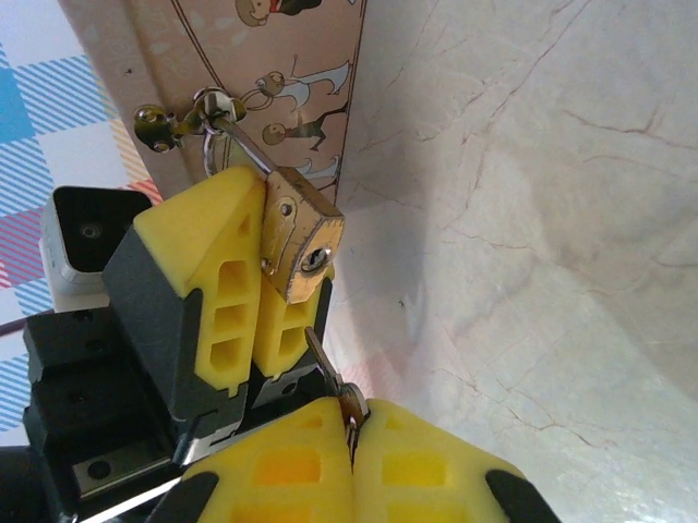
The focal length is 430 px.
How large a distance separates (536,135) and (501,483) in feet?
0.219

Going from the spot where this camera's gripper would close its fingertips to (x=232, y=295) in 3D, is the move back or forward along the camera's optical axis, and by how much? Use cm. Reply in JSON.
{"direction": "forward", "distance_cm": 2.3}

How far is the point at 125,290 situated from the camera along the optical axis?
5.03 inches

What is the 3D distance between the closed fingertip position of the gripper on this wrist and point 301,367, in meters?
0.059

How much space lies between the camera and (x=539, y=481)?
0.131m

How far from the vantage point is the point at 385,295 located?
0.711 feet

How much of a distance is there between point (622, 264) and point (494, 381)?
7.1 centimetres

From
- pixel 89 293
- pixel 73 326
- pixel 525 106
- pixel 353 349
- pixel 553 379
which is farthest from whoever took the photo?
pixel 353 349

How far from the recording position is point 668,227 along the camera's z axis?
0.068 m

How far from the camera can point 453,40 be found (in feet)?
0.341

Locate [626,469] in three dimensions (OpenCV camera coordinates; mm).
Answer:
(63, 46, 94)

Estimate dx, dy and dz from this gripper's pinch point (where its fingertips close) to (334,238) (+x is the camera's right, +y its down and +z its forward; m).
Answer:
(-0.004, -0.042, 0.020)

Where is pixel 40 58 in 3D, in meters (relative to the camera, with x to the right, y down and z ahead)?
(-0.387, -0.262, 0.542)

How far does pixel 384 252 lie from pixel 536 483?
0.107m

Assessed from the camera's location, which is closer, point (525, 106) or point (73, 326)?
point (525, 106)

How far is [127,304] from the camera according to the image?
128mm

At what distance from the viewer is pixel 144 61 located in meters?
0.115

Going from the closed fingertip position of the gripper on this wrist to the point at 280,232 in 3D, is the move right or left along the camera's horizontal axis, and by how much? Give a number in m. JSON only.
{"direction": "left", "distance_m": 0.018}

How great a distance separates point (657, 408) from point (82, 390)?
0.149 metres

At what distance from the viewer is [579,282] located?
0.295ft

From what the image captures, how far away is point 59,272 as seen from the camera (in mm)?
169

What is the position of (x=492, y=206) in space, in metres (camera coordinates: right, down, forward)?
(0.038, -0.015, 0.110)

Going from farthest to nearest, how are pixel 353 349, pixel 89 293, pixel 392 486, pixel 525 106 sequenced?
pixel 353 349 → pixel 89 293 → pixel 525 106 → pixel 392 486

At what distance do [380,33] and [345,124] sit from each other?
50mm

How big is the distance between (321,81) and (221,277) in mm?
82

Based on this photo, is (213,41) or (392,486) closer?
(392,486)
